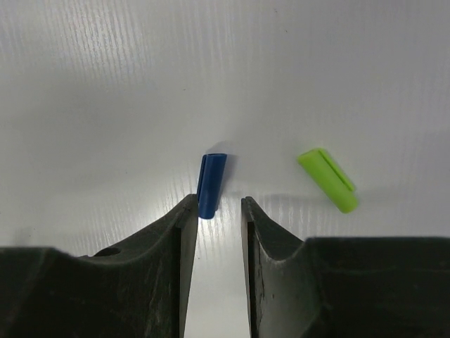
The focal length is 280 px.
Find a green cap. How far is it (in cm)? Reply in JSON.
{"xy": [316, 161], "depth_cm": 15.1}
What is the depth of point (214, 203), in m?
0.168
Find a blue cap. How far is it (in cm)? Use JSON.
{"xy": [213, 162], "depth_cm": 15.9}
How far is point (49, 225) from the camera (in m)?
0.201
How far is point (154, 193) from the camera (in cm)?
18.0
